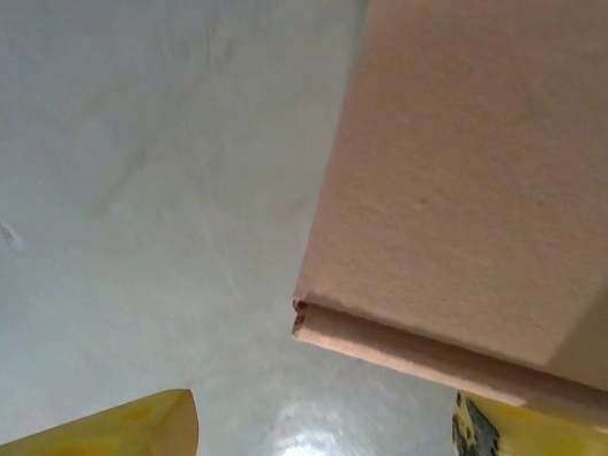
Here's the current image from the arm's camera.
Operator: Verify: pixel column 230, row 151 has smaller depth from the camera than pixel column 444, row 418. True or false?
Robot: true
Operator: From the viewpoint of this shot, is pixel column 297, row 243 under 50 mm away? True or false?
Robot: false
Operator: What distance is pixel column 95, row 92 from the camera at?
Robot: The photo places pixel column 95, row 92 at a depth of 99 mm.
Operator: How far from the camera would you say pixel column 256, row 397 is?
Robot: As far as I can tell, pixel column 256, row 397 is 147 mm from the camera.
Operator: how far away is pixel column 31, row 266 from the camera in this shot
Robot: Along the camera's viewing axis, pixel column 31, row 266 is 135 mm out.
